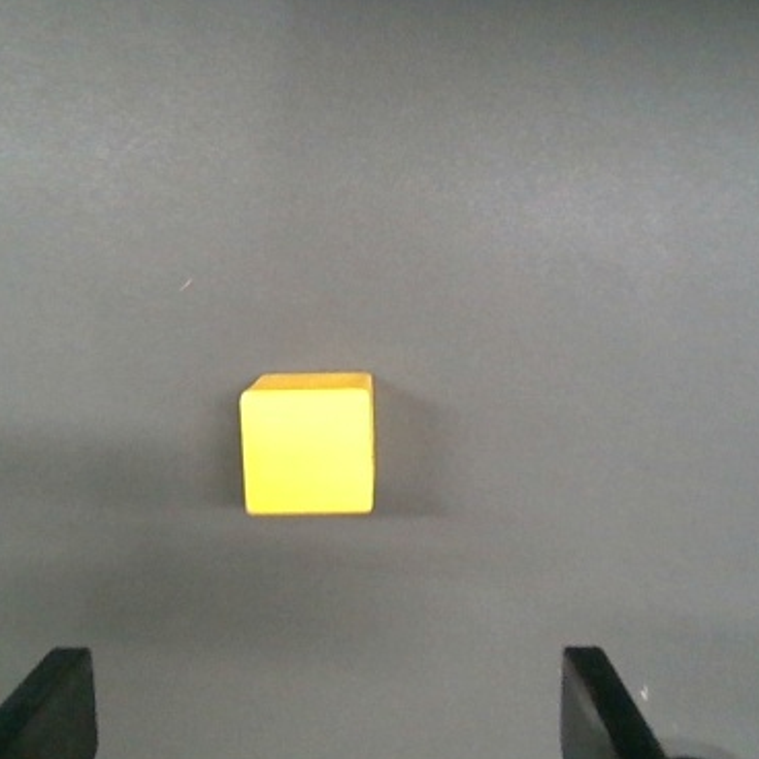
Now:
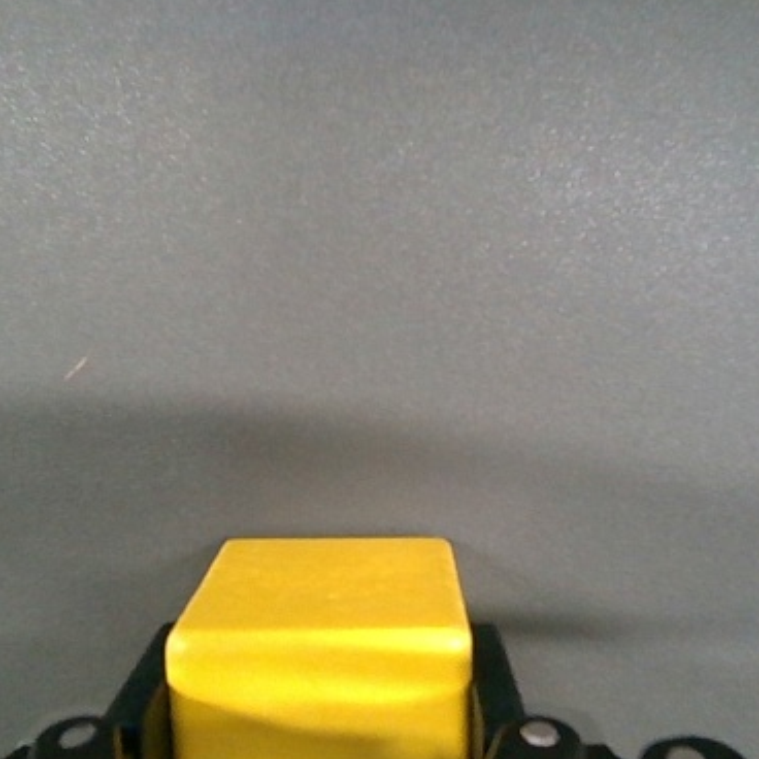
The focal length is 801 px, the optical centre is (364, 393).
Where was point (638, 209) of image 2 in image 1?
[464, 206]
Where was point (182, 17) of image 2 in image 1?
[240, 113]
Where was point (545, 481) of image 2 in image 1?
[420, 342]
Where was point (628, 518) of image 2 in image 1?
[462, 361]
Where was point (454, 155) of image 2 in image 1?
[373, 180]
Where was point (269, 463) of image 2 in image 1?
[283, 333]
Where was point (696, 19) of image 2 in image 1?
[491, 113]
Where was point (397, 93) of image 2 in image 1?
[345, 150]
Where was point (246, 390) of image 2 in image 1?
[271, 297]
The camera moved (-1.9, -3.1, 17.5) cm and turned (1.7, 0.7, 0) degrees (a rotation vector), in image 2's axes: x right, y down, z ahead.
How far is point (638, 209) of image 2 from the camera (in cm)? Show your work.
In image 1: (464, 206)
Lens distortion: small
Corrected for the turn = (464, 206) rotated by (-1.7, -0.7, 0) degrees = (453, 231)
Disparity in x = 453 - 638 = -185 px
Pixels from centre = 453 - 364 = 89 px
Depth = (focal length · move right - pixels from centre · move ahead) / disparity = (801 · (-1.9) - 89 · 17.5) / (-185) = (-1521.9 - 1557.5) / (-185) = -3079.4 / (-185) = 16.6 cm
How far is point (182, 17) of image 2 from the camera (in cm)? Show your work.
In image 1: (240, 113)
Lens distortion: small
Corrected for the turn = (240, 113) rotated by (-1.7, -0.7, 0) degrees = (231, 139)
Disparity in y = 139 - 17 = 122 px
Pixels from centre = 139 - 393 = -254 px
Depth = (focal length · move down - pixels from centre · move ahead) / disparity = (801 · (-3.1) - (-254) · 17.5) / 122 = (-2483.1 - (-4445)) / 122 = 1961.9 / 122 = 16.1 cm
